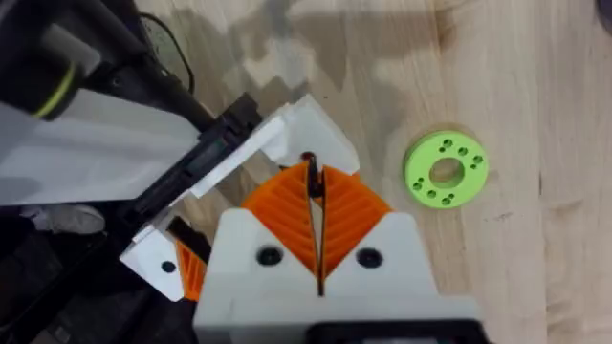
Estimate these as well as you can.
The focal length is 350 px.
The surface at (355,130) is 0.0 cm above the work surface.
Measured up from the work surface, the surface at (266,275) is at 31.4 cm.
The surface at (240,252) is 30.7 cm above the work surface.
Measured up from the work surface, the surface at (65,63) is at 29.3 cm.
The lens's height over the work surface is 38.6 cm.
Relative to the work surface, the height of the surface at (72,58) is 28.9 cm.
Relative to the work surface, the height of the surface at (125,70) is 18.6 cm.
